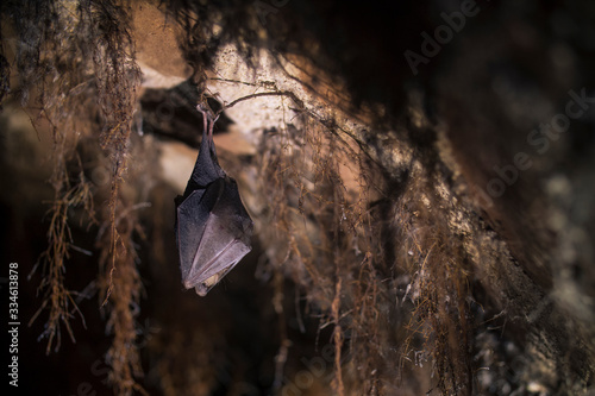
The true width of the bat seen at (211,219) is 3.8 centimetres.
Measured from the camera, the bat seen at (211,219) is 23.7 centimetres away.
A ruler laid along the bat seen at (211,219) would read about 9.5 centimetres.
